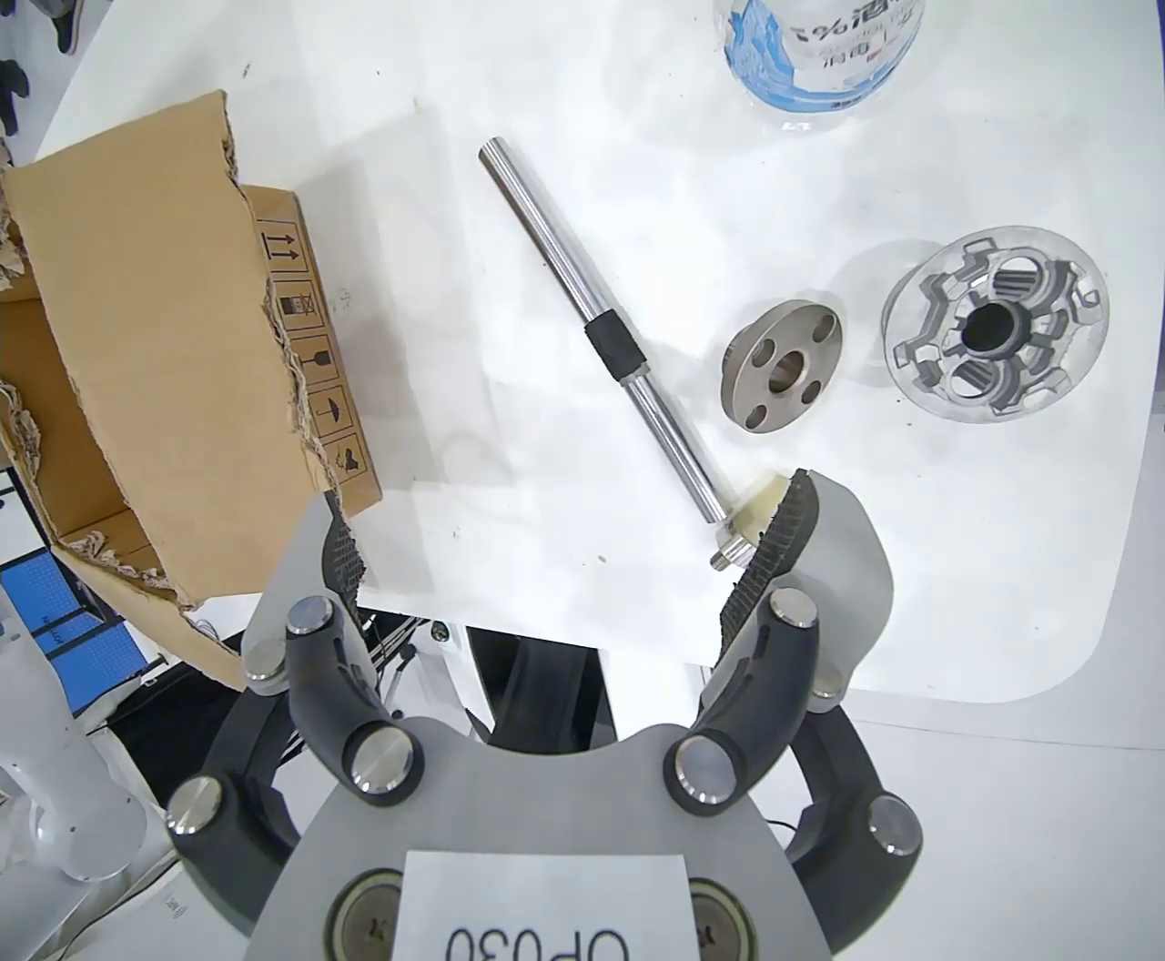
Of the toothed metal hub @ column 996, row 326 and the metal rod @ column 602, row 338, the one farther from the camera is the metal rod.
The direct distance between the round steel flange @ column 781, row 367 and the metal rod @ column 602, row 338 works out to 8.8 centimetres.
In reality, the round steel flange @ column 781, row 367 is 5.8 centimetres wide.
